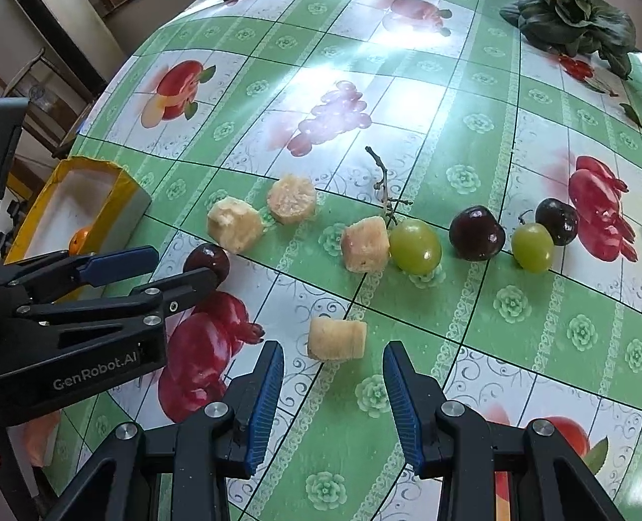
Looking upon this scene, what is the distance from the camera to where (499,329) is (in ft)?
0.449

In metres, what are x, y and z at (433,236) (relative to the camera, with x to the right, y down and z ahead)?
(0.055, -0.012, 0.143)

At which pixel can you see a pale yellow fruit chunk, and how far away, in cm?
[337,340], 13.1 cm

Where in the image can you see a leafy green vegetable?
(572, 19)

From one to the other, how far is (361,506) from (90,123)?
489mm

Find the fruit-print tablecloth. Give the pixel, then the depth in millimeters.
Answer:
(476,312), 143 millimeters

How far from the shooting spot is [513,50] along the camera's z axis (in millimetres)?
222

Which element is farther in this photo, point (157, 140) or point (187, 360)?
point (157, 140)

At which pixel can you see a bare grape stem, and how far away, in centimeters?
[383, 185], 18.1 centimeters

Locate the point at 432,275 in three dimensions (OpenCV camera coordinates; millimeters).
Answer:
(59, 8, 157)

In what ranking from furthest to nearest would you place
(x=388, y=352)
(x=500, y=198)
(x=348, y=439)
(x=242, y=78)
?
(x=242, y=78), (x=500, y=198), (x=348, y=439), (x=388, y=352)

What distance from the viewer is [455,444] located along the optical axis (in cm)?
6.1

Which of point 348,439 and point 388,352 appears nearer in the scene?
point 388,352

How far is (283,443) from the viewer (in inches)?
5.48

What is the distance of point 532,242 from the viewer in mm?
131

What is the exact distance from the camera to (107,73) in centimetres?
121.6

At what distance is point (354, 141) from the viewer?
205mm

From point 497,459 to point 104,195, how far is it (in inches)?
13.84

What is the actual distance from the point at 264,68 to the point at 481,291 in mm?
280

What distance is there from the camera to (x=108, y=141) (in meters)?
0.281

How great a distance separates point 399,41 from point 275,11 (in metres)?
0.148
